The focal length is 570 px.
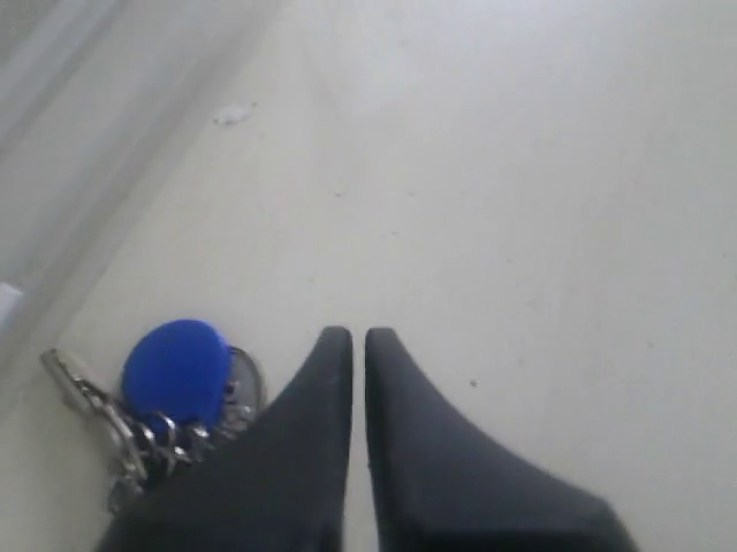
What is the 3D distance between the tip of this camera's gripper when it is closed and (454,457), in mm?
51

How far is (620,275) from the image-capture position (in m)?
0.190

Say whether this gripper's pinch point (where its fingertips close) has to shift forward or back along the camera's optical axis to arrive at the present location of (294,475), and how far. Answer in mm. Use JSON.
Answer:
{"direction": "back", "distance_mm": 54}

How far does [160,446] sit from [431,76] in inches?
6.23

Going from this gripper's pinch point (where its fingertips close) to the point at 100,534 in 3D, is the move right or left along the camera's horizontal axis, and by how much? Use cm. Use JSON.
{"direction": "left", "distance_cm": 2.6}

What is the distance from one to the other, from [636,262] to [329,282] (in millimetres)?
103

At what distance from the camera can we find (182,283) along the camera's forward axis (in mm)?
189

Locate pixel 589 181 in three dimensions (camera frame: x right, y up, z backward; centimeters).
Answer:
(7.9, 2.5, -20.2)

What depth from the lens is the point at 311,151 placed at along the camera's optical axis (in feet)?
0.678

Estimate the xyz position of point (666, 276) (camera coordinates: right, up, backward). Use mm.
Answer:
(100, -9, -190)

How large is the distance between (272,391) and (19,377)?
79 mm

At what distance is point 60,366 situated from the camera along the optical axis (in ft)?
0.580

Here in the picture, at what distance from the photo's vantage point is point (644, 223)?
0.197 m

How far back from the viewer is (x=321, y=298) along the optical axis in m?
0.188

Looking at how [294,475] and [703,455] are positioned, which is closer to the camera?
[294,475]

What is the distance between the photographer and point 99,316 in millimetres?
185

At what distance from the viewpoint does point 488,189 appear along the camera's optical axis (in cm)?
20.2

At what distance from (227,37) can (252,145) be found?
0.163 ft

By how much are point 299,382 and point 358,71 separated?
0.503 feet

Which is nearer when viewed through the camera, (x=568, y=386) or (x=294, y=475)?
(x=294, y=475)

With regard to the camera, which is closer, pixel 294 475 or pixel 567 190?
pixel 294 475

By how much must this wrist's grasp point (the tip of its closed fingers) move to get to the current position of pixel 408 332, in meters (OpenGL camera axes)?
(0.012, 0.005, -0.064)

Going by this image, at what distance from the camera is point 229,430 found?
0.552ft

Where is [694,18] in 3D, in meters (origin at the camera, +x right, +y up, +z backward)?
(0.130, 0.092, -0.226)

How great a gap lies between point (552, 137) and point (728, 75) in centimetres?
7.4
